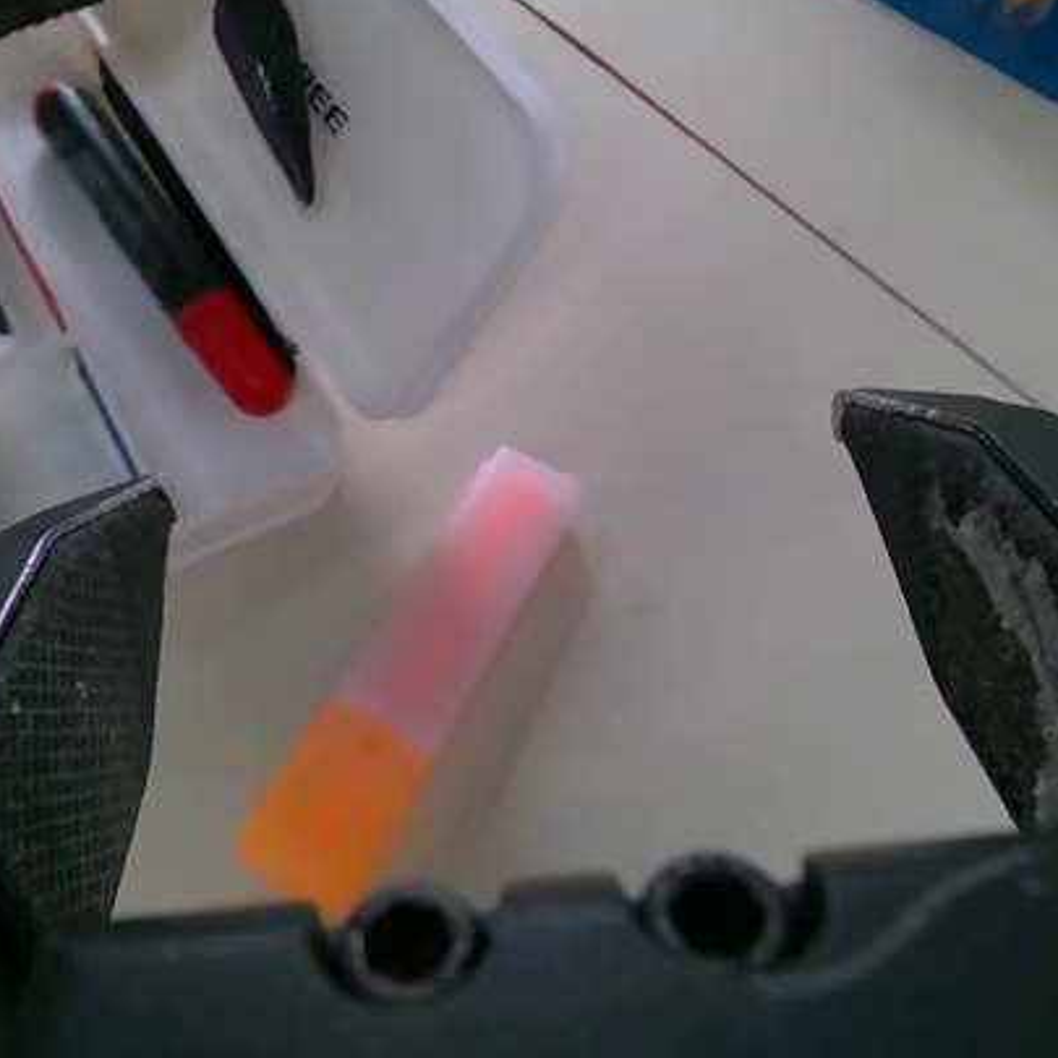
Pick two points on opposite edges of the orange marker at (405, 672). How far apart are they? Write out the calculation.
Physical size: about 2.5 cm
Opposite edges: (365, 647), (460, 707)
Size in the image = sqrt((460 - 365)^2 + (707 - 647)^2) = 112 px
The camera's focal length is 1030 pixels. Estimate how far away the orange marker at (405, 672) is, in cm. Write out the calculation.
Distance from the camera = focal length * physical size / size in the image = 1030 * 2.5 / 112 = 23.0 cm
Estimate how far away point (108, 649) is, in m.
0.085
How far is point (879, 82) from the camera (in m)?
0.388
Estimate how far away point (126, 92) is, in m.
0.304
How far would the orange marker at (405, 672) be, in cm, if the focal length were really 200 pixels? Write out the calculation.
Distance from the camera = focal length * physical size / size in the image = 200 * 2.5 / 112 = 4.5 cm
